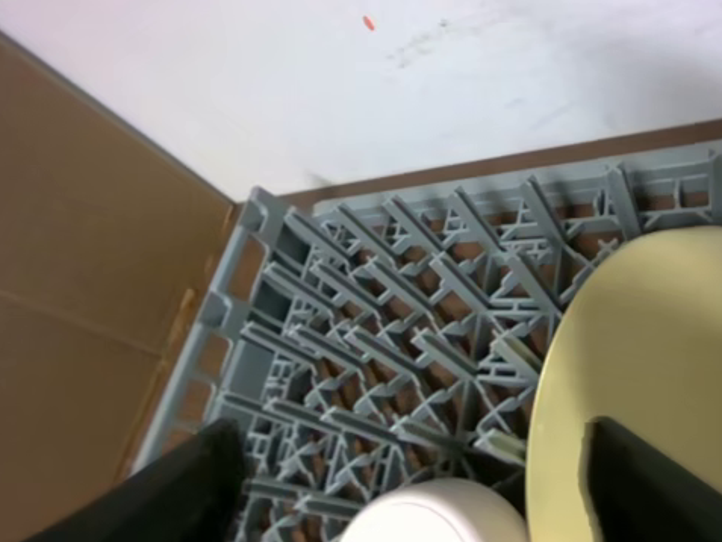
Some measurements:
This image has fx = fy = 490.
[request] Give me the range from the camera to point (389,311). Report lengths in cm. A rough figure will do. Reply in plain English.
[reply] Roughly 42 cm from the viewpoint.
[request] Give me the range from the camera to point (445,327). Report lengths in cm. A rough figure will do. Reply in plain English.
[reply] Roughly 37 cm from the viewpoint.
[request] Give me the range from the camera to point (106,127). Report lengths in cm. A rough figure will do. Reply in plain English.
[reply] Roughly 57 cm from the viewpoint.
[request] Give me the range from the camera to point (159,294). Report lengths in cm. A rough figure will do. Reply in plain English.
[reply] Roughly 61 cm from the viewpoint.
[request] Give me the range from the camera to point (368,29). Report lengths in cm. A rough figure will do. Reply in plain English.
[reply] Roughly 37 cm from the viewpoint.
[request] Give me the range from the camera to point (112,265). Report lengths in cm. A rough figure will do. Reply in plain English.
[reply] Roughly 57 cm from the viewpoint.
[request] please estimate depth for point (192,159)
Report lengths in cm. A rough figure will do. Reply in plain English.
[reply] Approximately 62 cm.
